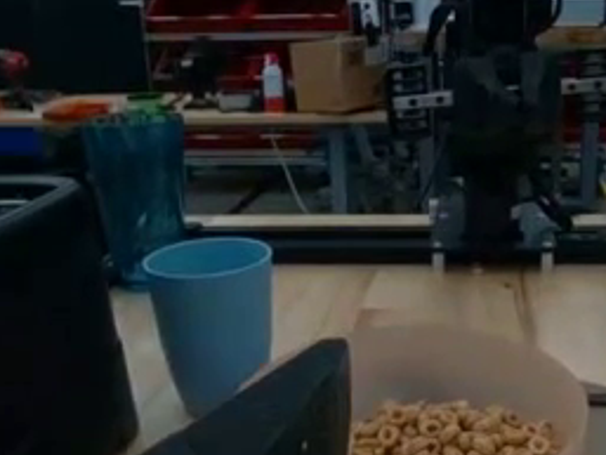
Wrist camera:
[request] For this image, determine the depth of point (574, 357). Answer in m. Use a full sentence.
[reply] Along the camera's viewing axis, point (574, 357) is 0.54 meters out.
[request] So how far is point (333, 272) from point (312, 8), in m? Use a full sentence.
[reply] From point (333, 272) to point (312, 8) it is 4.15 meters.
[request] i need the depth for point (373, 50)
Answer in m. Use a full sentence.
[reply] From the lens, point (373, 50) is about 2.89 meters away.
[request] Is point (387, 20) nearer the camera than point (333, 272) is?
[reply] nope
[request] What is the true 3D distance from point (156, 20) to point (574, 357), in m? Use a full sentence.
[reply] The distance separating point (156, 20) and point (574, 357) is roughly 4.65 meters.
